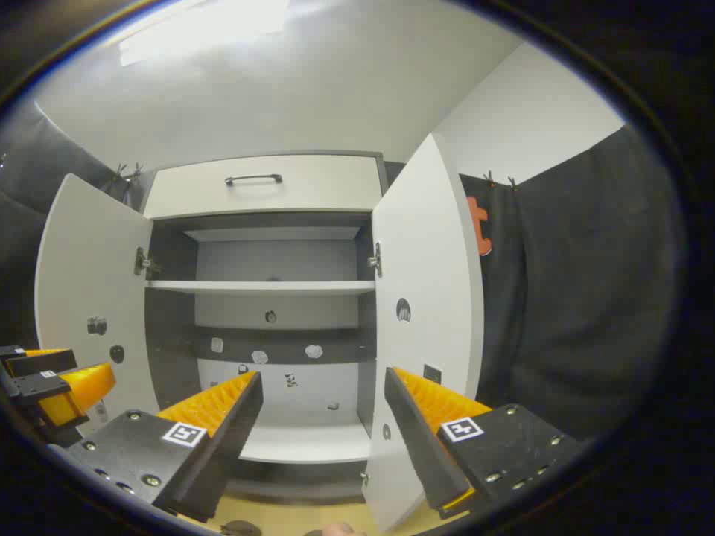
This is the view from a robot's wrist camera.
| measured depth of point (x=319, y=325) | 64.6 cm |
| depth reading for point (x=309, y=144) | 213.6 cm |
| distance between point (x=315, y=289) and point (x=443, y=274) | 24.2 cm |
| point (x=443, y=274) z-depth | 23.0 cm |
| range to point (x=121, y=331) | 24.5 cm |
